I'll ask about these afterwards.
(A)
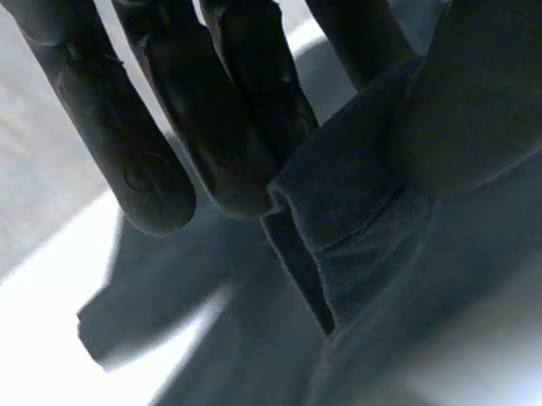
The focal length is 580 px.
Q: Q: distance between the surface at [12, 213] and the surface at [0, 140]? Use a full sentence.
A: The distance separating the surface at [12, 213] and the surface at [0, 140] is roughly 8.6 centimetres.
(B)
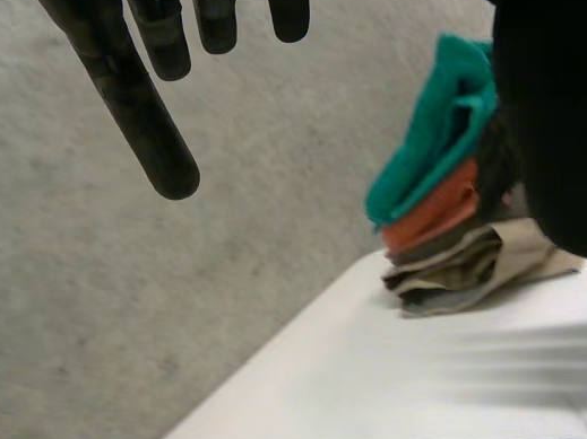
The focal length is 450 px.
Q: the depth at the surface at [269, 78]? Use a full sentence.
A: The z-distance from the camera to the surface at [269, 78] is 89.3 centimetres.
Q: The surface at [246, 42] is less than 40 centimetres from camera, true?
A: No
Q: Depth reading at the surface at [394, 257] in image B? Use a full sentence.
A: The range from the camera to the surface at [394, 257] in image B is 54.4 centimetres.
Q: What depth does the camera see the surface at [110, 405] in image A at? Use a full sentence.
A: From the lens, the surface at [110, 405] in image A is about 36.6 centimetres away.
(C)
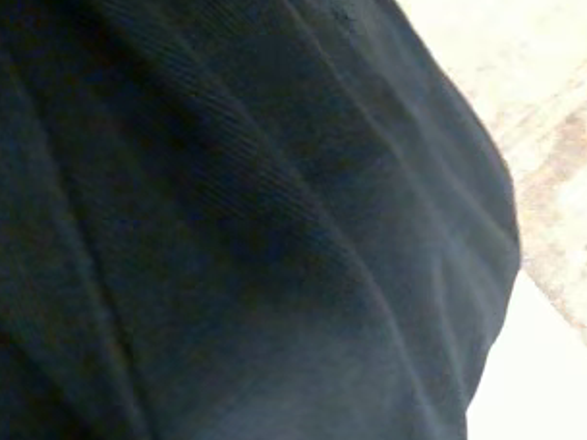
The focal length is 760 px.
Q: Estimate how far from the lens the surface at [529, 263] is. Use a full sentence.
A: Measured from the camera, the surface at [529, 263] is 68.2 centimetres away.
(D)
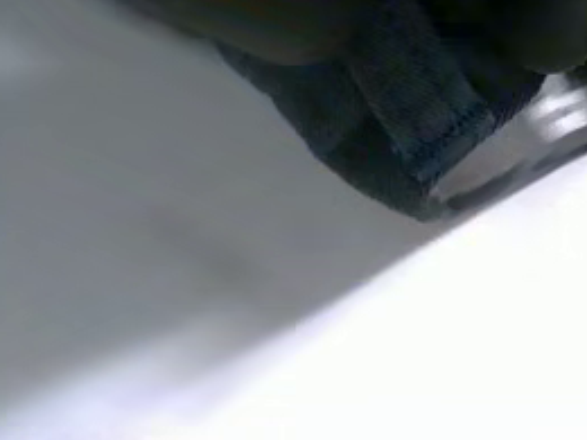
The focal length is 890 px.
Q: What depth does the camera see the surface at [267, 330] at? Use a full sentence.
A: The camera is separated from the surface at [267, 330] by 24.2 centimetres.
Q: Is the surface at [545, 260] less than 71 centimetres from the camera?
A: Yes
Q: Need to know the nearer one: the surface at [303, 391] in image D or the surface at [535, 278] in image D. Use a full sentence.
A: Between the surface at [303, 391] in image D and the surface at [535, 278] in image D, the one more in the foreground is the surface at [303, 391] in image D.
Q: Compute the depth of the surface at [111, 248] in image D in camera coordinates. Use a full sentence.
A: The surface at [111, 248] in image D has a depth from the camera of 22.0 centimetres.
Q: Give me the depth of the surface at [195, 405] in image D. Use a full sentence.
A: Seen from the camera, the surface at [195, 405] in image D lies at a depth of 22.0 centimetres.
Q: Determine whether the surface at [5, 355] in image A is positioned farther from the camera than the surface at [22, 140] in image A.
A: No
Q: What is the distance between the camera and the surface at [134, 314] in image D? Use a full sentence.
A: The surface at [134, 314] in image D lies at roughly 21.8 centimetres from the camera.
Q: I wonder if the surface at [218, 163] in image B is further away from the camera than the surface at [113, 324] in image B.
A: Yes
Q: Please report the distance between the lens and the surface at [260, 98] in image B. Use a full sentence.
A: The camera sees the surface at [260, 98] in image B at a depth of 86.4 centimetres.
